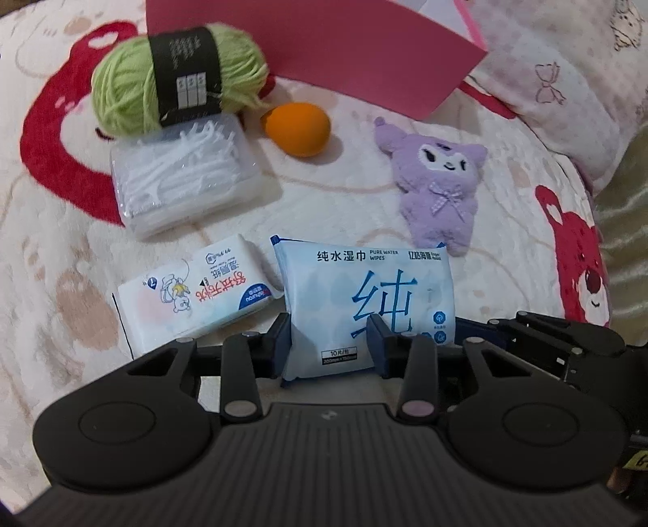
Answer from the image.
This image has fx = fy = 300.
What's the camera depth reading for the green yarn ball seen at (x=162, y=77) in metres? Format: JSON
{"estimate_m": 0.137}

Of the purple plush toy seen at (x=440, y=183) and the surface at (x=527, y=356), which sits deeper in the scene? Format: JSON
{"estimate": "purple plush toy seen at (x=440, y=183)"}

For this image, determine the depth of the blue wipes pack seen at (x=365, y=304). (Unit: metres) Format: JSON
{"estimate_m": 0.157}

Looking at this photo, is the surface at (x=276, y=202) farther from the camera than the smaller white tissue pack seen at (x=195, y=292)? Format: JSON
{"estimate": true}

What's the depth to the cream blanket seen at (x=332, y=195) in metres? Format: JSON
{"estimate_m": 0.217}

